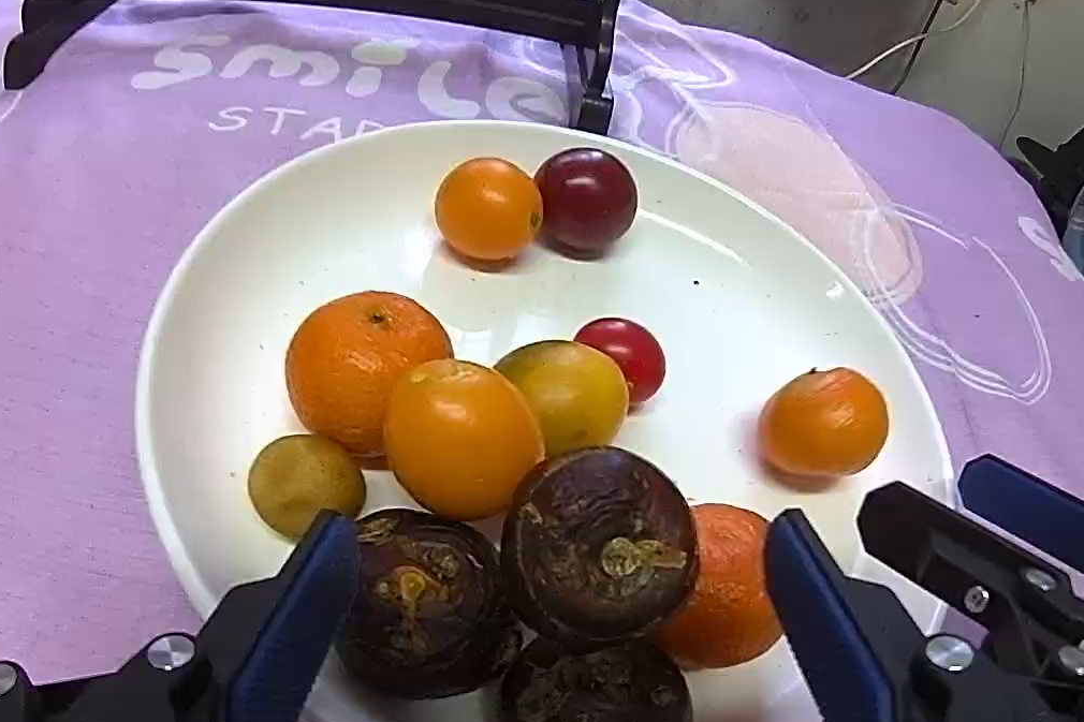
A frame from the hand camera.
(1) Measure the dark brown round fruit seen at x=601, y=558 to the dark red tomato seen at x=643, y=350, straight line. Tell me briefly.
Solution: About 3.6 in, straight-line.
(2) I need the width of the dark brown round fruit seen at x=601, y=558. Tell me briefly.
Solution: Looks like 1.6 in.
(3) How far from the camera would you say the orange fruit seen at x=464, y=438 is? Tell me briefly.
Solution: I'd estimate 5.4 in.
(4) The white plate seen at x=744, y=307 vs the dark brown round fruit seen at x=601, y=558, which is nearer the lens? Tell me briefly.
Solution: The dark brown round fruit is closer to the camera.
